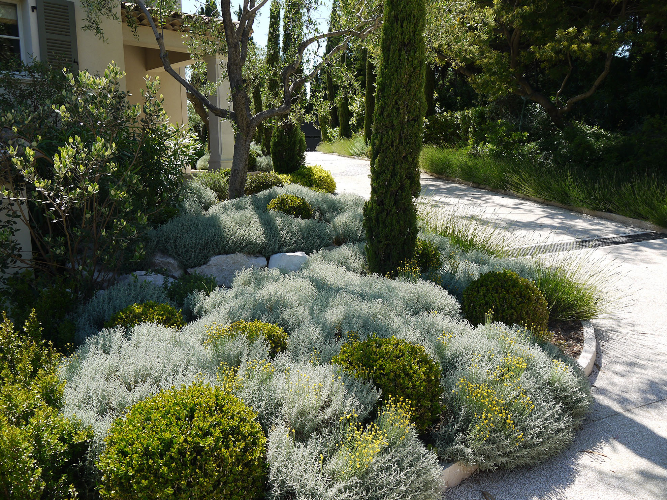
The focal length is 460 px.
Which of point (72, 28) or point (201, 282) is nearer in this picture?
point (201, 282)

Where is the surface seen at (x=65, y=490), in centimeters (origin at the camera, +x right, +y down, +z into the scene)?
(-124, 112, 212)

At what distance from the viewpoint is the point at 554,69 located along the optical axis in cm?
1209

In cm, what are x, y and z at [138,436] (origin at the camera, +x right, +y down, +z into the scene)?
(-90, 86, 210)

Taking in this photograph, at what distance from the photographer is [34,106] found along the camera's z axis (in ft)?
19.7

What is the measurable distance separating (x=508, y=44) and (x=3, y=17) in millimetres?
12424

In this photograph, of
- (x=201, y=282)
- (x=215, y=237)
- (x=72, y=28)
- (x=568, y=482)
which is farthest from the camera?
(x=72, y=28)

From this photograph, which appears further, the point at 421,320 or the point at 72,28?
the point at 72,28

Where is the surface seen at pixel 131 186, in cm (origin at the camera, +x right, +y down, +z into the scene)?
(-191, -61, 432)

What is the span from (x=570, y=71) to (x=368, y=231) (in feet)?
31.6

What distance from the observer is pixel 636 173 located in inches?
389

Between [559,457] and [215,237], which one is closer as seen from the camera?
[559,457]

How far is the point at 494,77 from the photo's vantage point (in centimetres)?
1229

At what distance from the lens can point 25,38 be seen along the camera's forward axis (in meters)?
7.11

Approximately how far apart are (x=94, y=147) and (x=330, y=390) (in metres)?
2.69

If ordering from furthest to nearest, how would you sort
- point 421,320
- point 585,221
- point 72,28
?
1. point 585,221
2. point 72,28
3. point 421,320

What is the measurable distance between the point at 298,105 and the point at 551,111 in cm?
804

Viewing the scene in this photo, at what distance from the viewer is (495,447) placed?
9.05ft

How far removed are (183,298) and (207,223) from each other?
1.59m

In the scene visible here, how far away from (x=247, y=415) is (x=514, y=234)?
6.29 meters

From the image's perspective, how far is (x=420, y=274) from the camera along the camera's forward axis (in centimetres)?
518

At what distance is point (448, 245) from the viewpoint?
591cm

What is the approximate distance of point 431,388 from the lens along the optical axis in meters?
2.90
